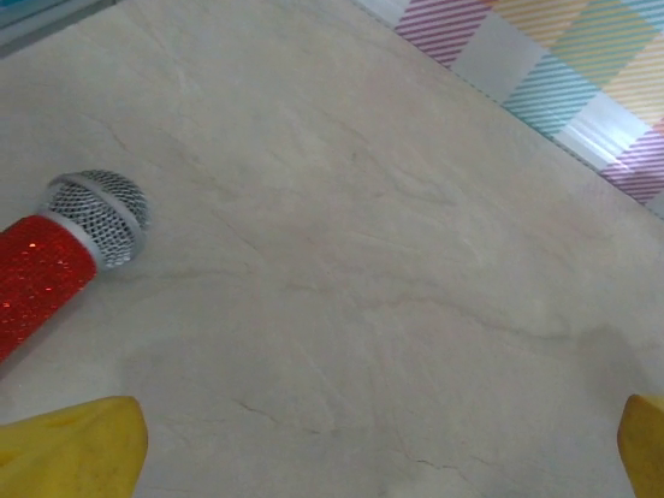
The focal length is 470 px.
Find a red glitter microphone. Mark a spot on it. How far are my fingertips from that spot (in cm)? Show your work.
Where the fingertips would meet: pixel (382, 421), depth ≈ 9.3 cm
Red glitter microphone: pixel (72, 243), depth ≈ 20.7 cm
Ahead = object depth − fingertip depth = 20.7 − 9.3 = 11.4 cm
Right of the fingertips ≈ -13.6 cm
Down from the fingertips ≈ -3.5 cm
Straight-line distance = √(ahead² + right² + down²) = √(11.4² + (-13.6)² + (-3.5)²) = 18.1 cm
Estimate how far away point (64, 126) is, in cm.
28.7
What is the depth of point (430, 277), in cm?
36.8
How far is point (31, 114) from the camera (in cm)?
28.0
